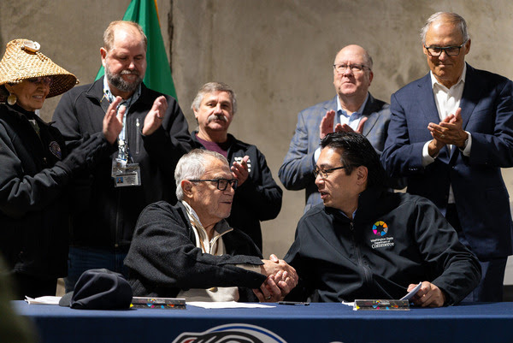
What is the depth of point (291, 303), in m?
2.359
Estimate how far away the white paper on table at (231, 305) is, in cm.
220.4
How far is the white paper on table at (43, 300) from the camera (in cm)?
207.2
